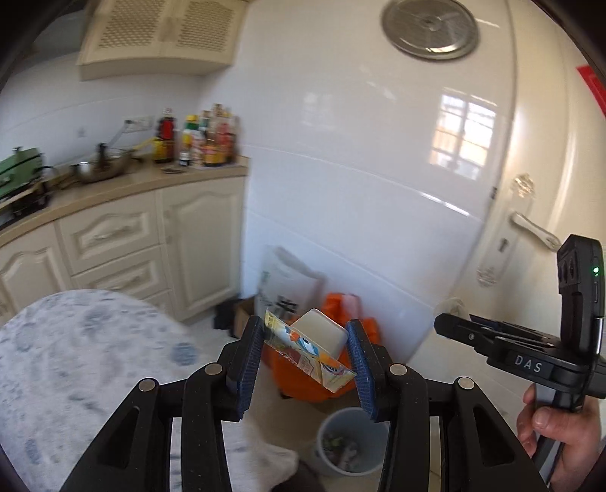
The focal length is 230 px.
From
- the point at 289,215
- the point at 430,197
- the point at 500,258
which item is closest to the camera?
the point at 500,258

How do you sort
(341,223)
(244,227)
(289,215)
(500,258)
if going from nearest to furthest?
(500,258) < (341,223) < (289,215) < (244,227)

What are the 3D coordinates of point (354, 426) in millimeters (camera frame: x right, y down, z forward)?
(194, 625, 731)

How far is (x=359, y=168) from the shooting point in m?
0.681

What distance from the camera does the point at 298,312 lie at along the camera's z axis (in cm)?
90.6

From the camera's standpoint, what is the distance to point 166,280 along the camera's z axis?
0.913 metres

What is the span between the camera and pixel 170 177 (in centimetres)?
73.0

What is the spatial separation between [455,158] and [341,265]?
1.746ft

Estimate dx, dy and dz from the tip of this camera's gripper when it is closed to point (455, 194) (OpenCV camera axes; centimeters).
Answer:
(41.4, -22.5, 39.8)

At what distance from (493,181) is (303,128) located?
64.7 centimetres

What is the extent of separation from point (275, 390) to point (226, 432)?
0.837 meters

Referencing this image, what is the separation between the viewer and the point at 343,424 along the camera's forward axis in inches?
29.45

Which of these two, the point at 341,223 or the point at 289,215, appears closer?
the point at 341,223

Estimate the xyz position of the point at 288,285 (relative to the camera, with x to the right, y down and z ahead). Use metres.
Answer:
(-0.059, 0.080, 0.885)

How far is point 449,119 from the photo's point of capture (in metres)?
0.461

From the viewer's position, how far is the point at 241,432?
194 mm

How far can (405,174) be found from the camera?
1.973 ft

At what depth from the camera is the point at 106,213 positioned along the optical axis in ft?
1.910

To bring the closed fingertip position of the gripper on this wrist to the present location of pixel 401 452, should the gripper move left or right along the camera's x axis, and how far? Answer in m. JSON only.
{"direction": "right", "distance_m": 0.025}

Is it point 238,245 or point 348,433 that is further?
point 238,245

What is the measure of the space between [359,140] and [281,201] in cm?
40.2

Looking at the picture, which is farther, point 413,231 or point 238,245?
point 238,245

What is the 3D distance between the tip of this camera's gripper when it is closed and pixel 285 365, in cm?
64.7

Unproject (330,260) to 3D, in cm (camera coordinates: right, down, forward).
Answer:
(9.7, -1.4, 86.6)

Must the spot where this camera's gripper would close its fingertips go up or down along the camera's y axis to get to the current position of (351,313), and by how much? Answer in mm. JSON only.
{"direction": "down", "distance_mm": 138}

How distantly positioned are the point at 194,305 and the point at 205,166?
0.692 m

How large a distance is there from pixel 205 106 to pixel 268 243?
0.919 metres
